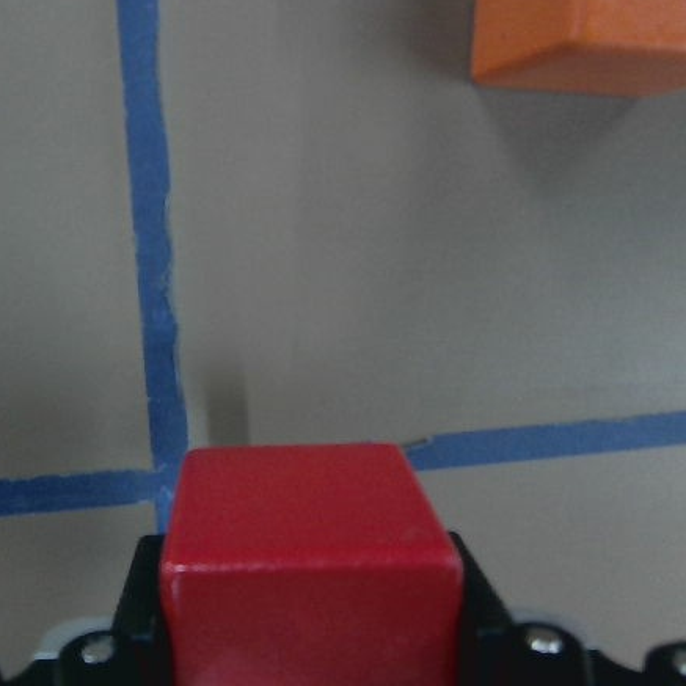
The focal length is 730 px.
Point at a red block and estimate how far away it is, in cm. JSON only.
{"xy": [314, 567], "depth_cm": 12.6}
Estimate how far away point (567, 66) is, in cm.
15.5
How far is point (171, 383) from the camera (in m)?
0.186
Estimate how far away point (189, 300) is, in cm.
18.4
